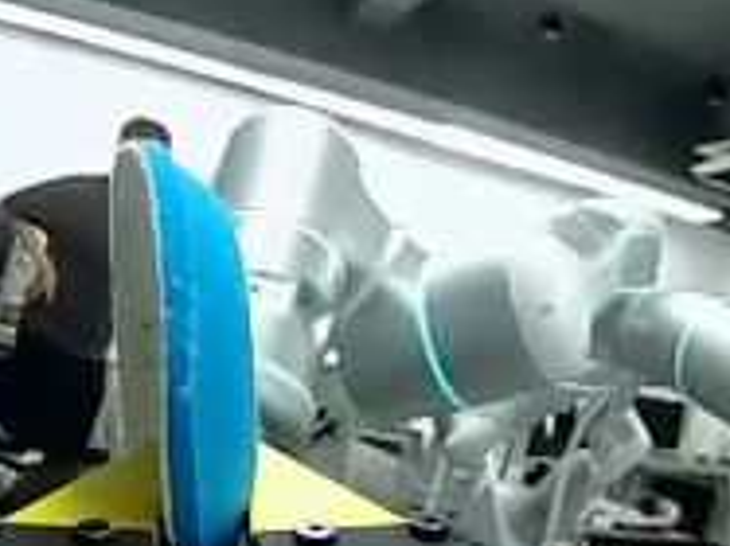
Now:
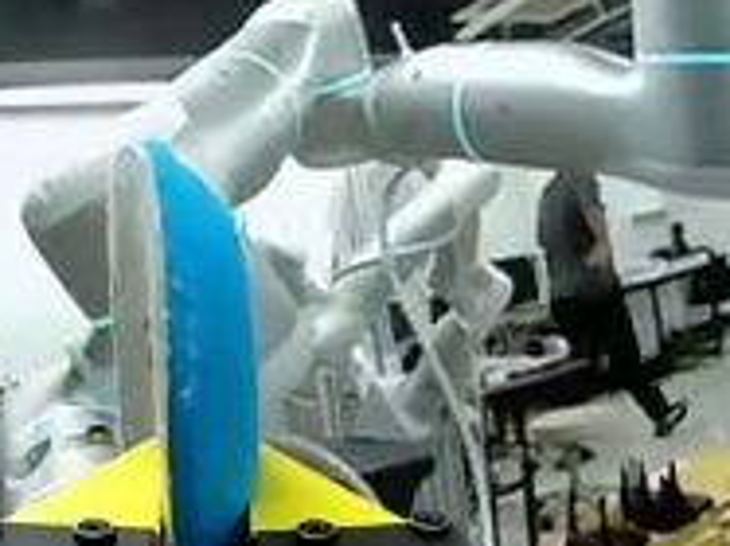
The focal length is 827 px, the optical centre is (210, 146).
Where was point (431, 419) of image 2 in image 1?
[527, 539]
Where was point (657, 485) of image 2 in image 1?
out of view
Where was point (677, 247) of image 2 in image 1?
out of view
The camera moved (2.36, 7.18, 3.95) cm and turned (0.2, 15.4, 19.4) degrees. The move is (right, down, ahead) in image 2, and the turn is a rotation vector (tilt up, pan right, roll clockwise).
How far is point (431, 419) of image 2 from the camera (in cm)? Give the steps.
Same point in image 1: (527, 539)
Lens distortion: too large to triangulate
Estimated depth ~ 184.1 cm
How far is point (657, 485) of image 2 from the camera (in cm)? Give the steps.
Same point in image 1: out of view, so can't triangulate
Estimated depth ~ 195.8 cm
